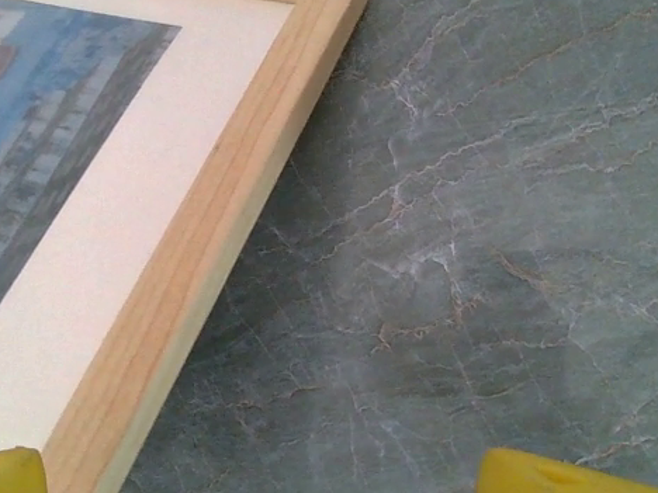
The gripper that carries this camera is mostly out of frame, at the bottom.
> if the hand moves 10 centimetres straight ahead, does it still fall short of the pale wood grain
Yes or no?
no
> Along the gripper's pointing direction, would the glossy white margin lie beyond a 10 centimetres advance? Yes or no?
no
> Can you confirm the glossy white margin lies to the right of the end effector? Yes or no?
no
